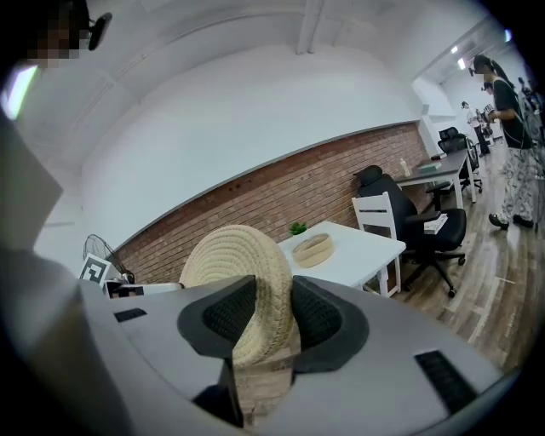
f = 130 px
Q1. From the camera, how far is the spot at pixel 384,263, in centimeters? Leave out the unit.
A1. 35.1

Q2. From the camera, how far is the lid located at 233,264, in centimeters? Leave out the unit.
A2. 13.5

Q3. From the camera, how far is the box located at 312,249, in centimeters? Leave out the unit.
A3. 57.2

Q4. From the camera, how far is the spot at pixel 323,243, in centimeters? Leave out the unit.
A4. 57.4

